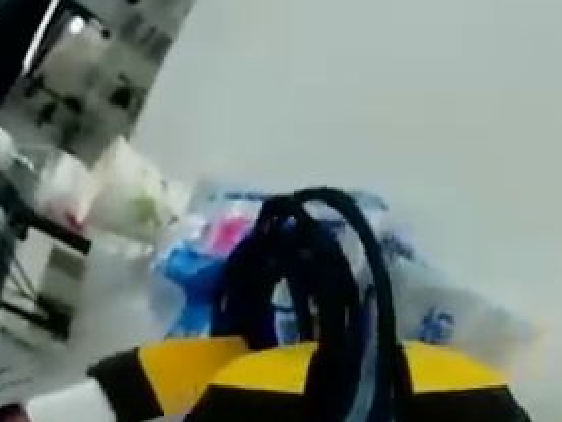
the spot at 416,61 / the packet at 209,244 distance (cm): 15.2
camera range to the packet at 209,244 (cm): 23.4
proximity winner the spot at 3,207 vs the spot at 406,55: spot at 406,55
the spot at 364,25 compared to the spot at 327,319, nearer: spot at 327,319
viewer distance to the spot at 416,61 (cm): 21.5
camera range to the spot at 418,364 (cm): 9.6
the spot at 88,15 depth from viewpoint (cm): 426.0
